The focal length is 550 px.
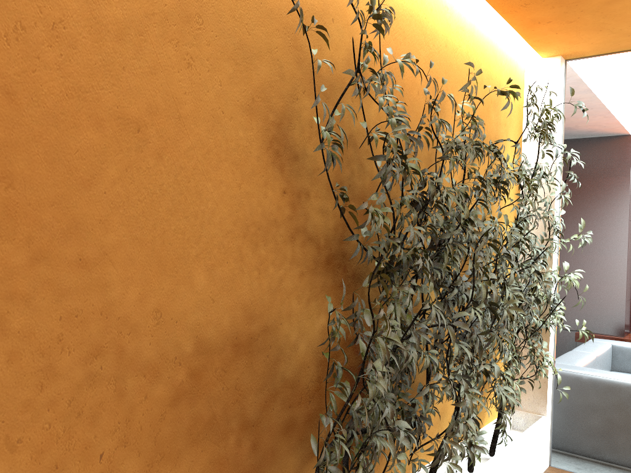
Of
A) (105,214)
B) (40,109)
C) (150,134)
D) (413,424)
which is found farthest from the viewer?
(413,424)

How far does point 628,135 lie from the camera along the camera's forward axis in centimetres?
647

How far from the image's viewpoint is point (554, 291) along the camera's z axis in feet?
13.1

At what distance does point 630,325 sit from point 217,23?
681cm

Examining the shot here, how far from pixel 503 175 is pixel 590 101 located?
9.48 feet

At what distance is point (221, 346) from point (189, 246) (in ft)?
1.16

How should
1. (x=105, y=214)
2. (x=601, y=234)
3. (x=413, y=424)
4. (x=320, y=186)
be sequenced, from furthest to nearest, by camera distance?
(x=601, y=234)
(x=413, y=424)
(x=320, y=186)
(x=105, y=214)

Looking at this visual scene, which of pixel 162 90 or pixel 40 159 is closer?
pixel 40 159

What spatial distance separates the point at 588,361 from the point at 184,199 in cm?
432

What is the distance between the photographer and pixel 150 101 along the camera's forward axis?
5.01ft

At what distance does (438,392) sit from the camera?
2.78m

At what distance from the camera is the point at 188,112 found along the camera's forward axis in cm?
163

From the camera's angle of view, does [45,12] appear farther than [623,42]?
No

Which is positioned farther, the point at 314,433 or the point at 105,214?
the point at 314,433

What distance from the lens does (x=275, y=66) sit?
192cm

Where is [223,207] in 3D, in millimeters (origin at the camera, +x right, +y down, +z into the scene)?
(-295, -94, 1751)

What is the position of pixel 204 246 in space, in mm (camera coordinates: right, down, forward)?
(-343, 32, 1695)

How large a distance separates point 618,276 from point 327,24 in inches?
226

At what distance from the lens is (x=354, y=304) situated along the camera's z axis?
6.05 ft

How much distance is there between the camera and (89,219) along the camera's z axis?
139cm

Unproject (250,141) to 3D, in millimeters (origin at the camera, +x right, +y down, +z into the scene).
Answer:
(-219, -318, 1839)

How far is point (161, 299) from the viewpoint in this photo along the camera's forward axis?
1574 mm

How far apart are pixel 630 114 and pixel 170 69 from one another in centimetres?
641
